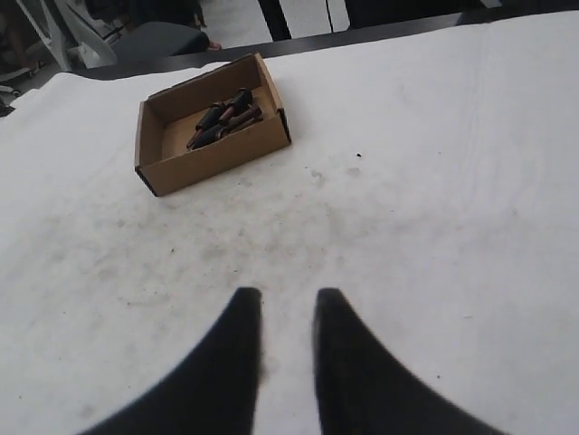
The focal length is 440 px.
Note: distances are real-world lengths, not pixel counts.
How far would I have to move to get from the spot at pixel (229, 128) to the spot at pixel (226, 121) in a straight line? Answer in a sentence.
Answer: It comes to 0.7 centimetres.
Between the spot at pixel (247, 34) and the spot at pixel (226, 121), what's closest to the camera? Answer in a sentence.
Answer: The spot at pixel (226, 121) sits closer.
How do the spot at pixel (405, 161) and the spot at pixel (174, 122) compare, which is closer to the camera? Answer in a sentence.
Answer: That would be the spot at pixel (405, 161).
